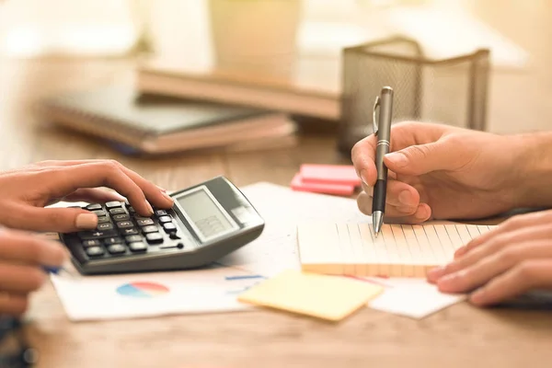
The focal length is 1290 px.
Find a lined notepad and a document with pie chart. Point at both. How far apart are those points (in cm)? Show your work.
Lined notepad: pixel (380, 248), depth ≈ 98.7 cm
Document with pie chart: pixel (152, 293), depth ≈ 92.4 cm
Gap across the image ≈ 17.1 cm
Depth gap = 98.7 − 92.4 = 6.3 cm
Distance = √(gap across the image² + depth gap²) = √(17.1² + 6.3²) = 18.2 cm
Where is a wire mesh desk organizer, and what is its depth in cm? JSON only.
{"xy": [411, 86], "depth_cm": 130.6}
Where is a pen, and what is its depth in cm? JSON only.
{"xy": [381, 153], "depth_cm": 106.2}
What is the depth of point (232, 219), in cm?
98.7
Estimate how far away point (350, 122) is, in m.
1.347
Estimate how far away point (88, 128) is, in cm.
143.0
